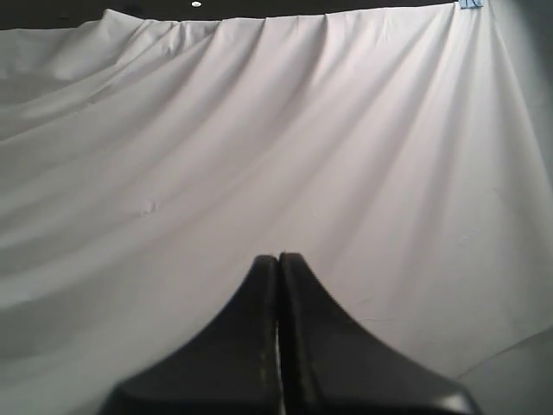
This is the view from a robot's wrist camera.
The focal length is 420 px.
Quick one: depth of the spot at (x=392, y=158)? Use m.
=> About 0.849 meters from the camera.
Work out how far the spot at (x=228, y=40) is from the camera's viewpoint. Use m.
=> It's 0.854 meters away.
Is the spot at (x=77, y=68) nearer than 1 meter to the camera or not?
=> Yes
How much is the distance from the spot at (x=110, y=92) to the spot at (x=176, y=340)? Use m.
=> Around 0.488 meters.
